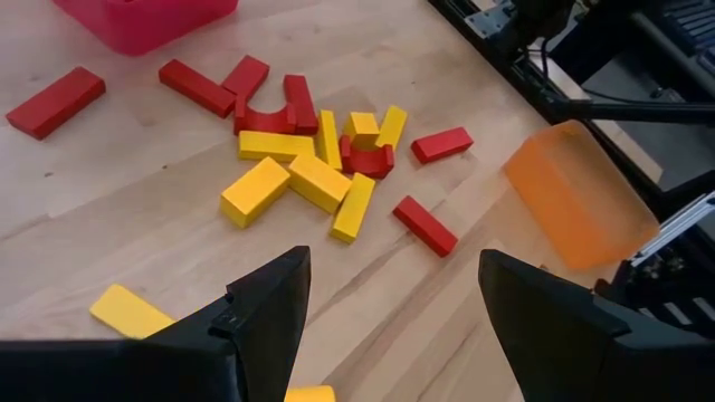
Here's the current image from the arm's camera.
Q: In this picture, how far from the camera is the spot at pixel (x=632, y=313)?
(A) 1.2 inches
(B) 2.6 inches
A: B
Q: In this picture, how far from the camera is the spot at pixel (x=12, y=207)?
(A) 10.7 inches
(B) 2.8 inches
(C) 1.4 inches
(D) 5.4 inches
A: A
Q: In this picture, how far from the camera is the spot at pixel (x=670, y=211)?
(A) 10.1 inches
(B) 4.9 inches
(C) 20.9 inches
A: C
